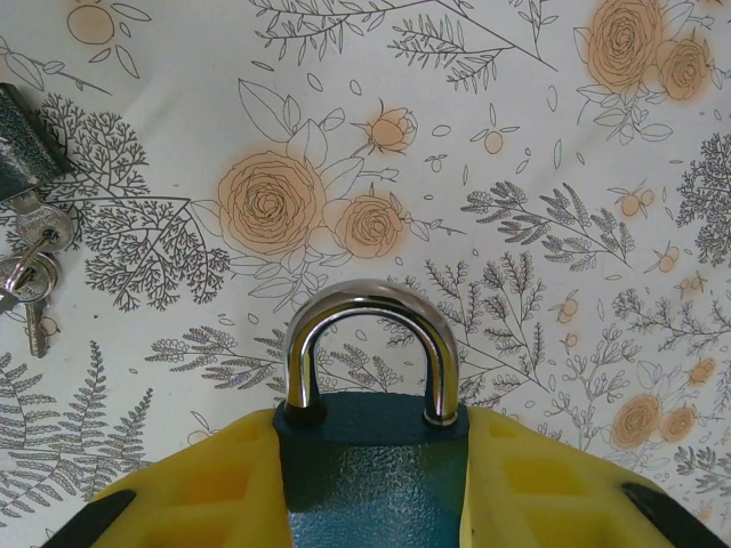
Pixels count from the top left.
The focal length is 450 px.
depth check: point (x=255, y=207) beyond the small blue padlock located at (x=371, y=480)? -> Yes
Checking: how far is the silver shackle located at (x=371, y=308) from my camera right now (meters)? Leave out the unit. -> 0.080
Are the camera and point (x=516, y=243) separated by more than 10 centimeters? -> Yes
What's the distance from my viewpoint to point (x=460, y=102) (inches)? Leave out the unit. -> 7.2
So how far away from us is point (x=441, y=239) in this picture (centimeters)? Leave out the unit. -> 19.7
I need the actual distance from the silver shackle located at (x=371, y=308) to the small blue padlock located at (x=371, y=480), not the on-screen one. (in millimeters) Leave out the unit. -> 31
